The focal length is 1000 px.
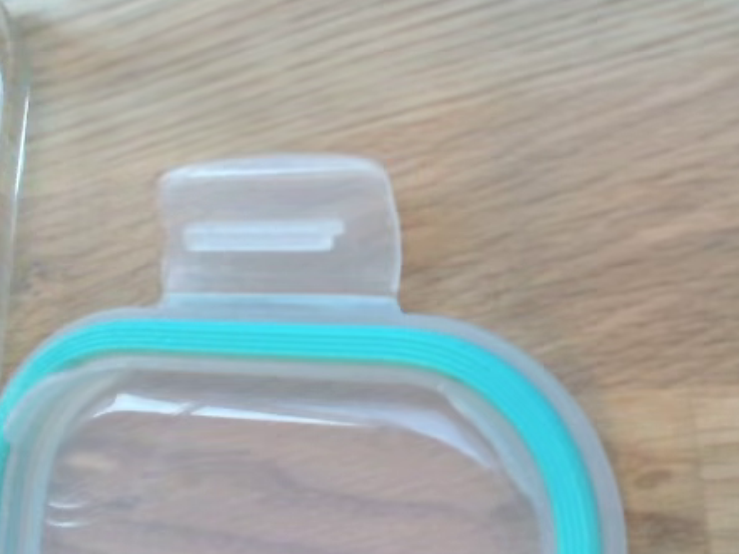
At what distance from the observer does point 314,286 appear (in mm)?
182

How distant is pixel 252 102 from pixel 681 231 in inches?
3.36

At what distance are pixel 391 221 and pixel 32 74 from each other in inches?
3.72

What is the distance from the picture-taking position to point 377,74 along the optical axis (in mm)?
182

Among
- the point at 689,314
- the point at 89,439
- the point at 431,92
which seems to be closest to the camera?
the point at 689,314

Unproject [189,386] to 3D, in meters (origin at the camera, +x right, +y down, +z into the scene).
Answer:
(-0.034, 0.021, 0.191)

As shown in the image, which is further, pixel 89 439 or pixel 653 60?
pixel 89 439

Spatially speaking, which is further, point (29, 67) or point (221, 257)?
point (29, 67)

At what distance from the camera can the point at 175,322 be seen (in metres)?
0.191

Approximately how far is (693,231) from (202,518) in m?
0.101

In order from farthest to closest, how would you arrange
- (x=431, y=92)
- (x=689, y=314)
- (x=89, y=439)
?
(x=89, y=439), (x=431, y=92), (x=689, y=314)

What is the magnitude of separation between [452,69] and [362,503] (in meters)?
0.077

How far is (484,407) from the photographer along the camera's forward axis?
0.164 meters

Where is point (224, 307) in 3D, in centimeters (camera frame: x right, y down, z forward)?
(-2.7, 0.6, 18.9)

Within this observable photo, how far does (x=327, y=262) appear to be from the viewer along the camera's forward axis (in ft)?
0.594

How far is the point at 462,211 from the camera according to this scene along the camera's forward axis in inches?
6.75

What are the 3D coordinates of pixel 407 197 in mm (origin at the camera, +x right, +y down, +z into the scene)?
(7, -14, 176)

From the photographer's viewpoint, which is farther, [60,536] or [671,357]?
[60,536]

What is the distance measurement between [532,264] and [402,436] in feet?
0.121

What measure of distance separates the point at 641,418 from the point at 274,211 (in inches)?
2.99

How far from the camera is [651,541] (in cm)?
15.2

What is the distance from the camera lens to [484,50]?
173 millimetres

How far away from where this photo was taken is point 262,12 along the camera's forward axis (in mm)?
195
